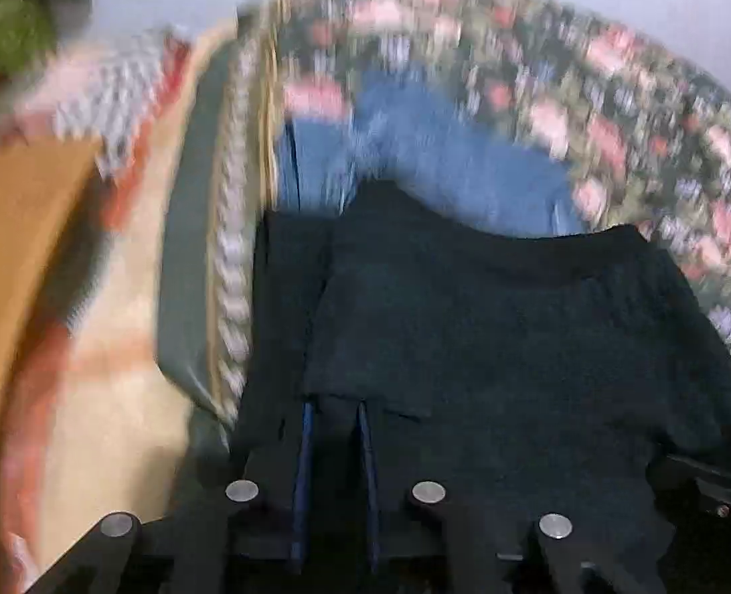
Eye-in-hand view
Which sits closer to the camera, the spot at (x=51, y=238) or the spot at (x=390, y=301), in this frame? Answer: spot at (x=390, y=301)
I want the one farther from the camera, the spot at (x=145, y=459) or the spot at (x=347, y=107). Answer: spot at (x=347, y=107)
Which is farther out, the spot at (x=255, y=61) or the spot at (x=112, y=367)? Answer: spot at (x=255, y=61)
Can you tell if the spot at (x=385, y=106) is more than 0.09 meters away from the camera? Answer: Yes.
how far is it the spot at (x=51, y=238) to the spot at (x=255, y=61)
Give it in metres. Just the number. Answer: 0.200
